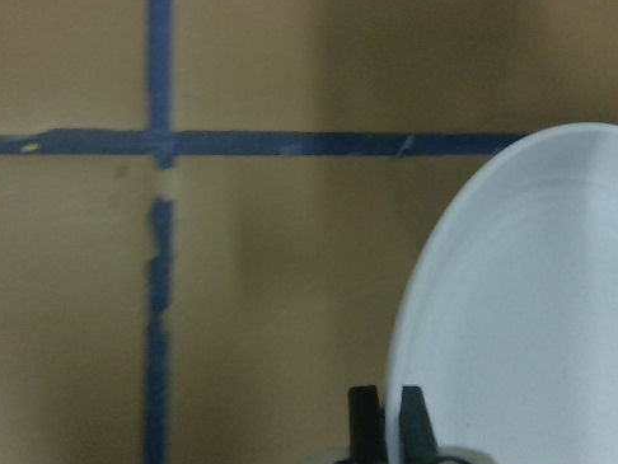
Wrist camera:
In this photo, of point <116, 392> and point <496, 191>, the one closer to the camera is point <496, 191>.
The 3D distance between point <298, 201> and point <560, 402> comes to 133 mm.
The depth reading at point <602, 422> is 211 mm.
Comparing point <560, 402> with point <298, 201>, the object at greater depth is point <298, 201>.
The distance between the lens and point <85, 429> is 259 mm.
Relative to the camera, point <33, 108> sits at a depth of 242 mm.
